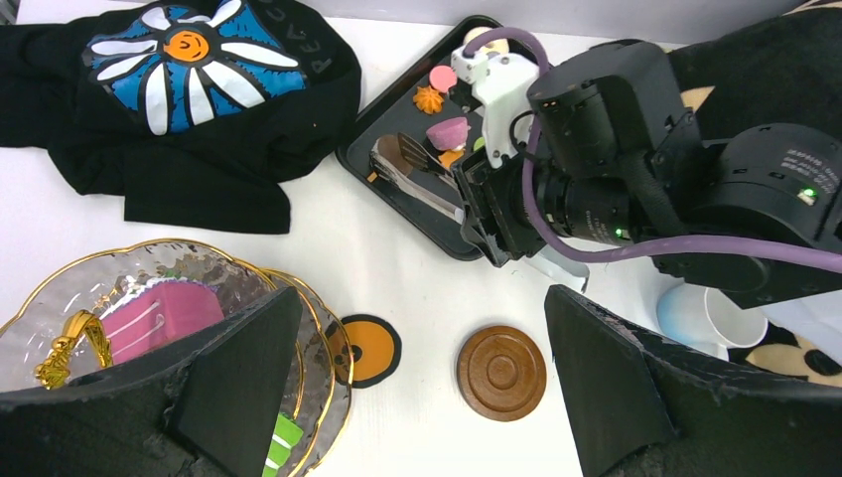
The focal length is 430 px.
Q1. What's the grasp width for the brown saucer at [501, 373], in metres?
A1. 0.110

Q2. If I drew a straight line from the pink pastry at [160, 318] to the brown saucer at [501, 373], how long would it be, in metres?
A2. 0.386

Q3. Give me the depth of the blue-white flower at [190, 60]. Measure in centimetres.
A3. 44.9

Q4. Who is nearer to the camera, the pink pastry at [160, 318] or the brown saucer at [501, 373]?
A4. pink pastry

